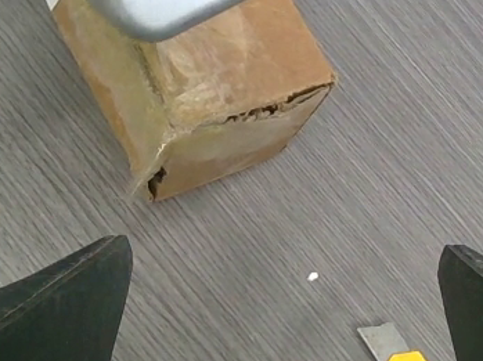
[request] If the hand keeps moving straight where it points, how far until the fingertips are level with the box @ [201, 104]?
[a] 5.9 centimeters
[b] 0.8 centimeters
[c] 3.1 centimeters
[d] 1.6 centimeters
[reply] [a] 5.9 centimeters
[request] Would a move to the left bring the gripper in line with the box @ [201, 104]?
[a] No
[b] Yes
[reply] [b] Yes
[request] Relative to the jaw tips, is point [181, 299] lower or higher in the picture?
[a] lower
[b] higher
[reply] [a] lower
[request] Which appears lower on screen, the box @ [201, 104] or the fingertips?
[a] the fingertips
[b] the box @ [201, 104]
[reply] [a] the fingertips
